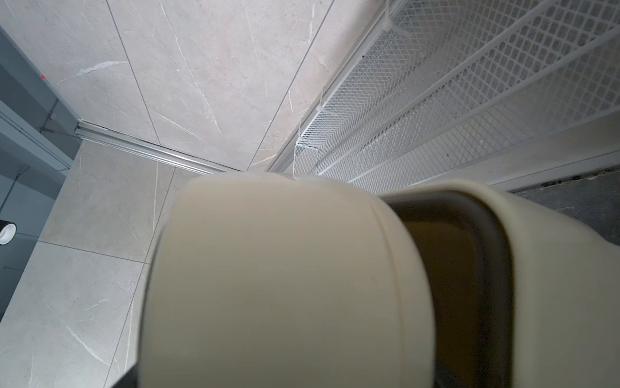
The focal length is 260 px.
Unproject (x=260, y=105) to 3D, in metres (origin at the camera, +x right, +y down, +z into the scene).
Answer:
(-0.091, -0.148, 0.460)

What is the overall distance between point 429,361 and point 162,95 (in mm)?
553

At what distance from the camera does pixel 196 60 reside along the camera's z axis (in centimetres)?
37.8

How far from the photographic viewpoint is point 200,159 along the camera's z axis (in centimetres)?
73.7

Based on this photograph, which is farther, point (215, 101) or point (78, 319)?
point (78, 319)

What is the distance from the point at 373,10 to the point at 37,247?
0.841 meters

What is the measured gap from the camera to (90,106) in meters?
0.567

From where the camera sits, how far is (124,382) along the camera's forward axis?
65 millimetres

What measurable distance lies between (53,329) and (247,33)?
0.745m

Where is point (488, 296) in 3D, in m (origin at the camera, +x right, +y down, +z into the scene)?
(0.060, 0.032, 0.092)

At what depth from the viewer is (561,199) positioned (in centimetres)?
46.2

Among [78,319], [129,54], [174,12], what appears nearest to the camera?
[174,12]

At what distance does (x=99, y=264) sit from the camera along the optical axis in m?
0.621

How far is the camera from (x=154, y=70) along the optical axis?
411 mm

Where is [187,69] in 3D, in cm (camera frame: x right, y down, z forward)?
(-19.5, -18.5, 39.8)

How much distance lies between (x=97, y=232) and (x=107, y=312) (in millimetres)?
187

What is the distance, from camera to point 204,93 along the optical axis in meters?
0.451

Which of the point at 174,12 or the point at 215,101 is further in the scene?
the point at 215,101

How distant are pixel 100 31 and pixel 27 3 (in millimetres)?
92

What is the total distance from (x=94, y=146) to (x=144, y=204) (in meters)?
0.196

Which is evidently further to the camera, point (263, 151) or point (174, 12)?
point (263, 151)

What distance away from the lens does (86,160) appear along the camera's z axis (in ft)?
2.144

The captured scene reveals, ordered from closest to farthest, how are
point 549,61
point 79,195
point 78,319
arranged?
1. point 549,61
2. point 78,319
3. point 79,195
